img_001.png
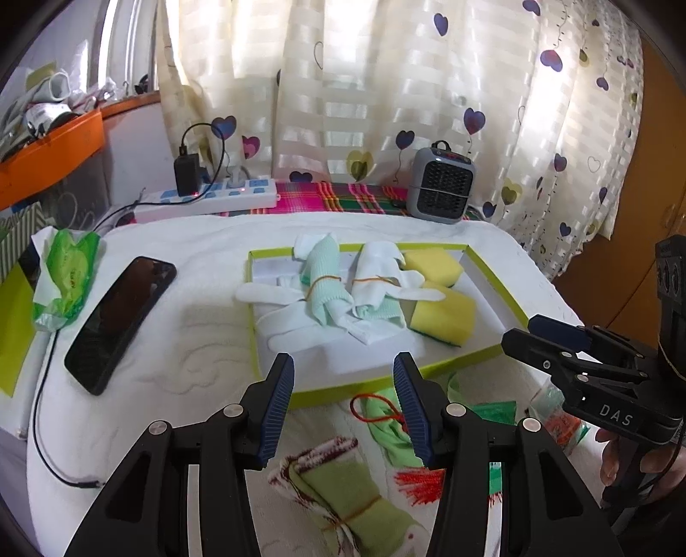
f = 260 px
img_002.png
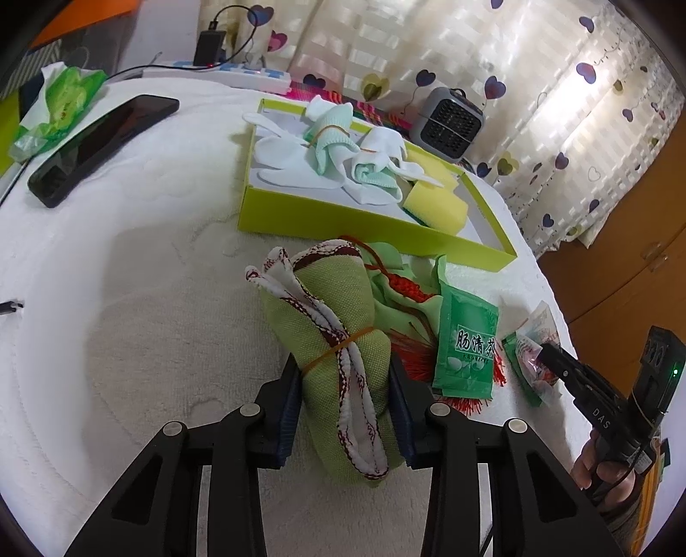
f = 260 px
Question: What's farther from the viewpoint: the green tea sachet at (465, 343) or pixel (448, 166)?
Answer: pixel (448, 166)

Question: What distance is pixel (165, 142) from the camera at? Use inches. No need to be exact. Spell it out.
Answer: six inches

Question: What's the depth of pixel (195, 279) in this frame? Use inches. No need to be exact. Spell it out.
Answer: five inches

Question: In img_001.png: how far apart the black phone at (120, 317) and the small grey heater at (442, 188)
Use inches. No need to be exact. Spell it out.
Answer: nineteen inches

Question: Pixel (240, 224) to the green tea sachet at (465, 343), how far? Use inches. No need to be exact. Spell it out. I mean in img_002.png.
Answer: six inches

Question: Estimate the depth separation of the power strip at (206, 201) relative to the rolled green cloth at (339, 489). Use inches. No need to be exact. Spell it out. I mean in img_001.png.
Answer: ten inches

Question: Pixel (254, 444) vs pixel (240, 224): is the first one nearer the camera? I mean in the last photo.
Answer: yep

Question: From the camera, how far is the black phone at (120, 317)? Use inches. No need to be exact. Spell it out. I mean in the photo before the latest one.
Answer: seven inches

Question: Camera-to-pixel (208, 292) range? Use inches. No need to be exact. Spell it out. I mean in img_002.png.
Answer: five inches

